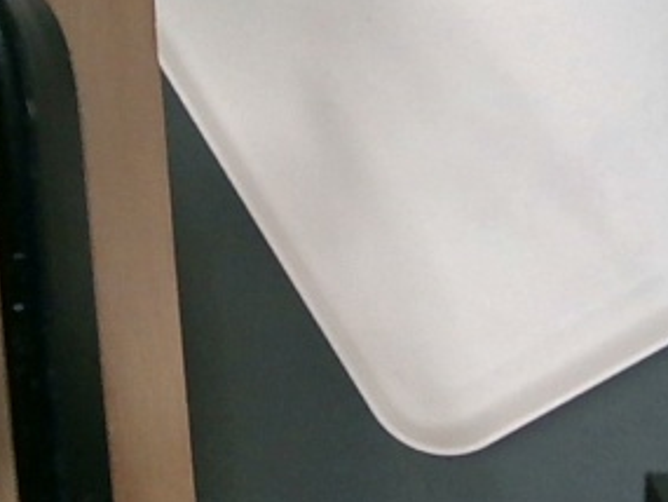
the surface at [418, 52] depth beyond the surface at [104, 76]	15.7 cm
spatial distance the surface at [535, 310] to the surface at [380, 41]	12.8 cm
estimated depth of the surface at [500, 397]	37.8 cm
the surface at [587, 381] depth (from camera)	36.5 cm
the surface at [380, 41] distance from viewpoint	36.7 cm
